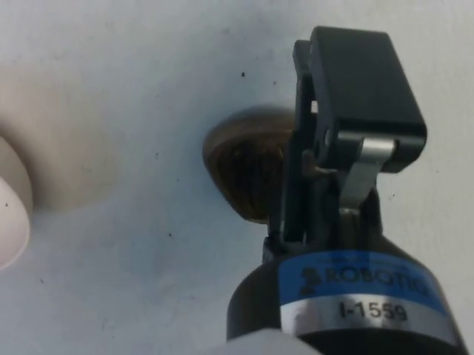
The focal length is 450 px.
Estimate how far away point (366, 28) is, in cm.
25.9
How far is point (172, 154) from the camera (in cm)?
31.1
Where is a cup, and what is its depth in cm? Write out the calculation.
Location: (244, 166)
Opposite edges: (233, 208), (254, 109)
Size in pixels = √((254 − 233)² + (208 − 109)²) = 101 px
Real size ≈ 7.2 cm
Depth = focal length × real size ÷ size in pixels = 450 × 7.2 ÷ 101 = 32.1 cm
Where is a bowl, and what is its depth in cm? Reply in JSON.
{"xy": [13, 214], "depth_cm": 31.8}
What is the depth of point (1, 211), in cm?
32.0
